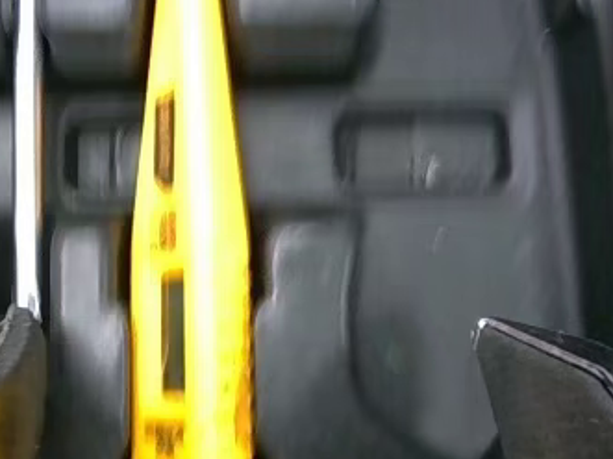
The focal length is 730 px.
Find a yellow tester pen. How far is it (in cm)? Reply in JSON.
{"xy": [189, 239], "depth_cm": 9.8}
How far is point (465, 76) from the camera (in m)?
0.11
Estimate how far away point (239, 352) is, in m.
0.10
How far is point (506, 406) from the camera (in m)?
0.10
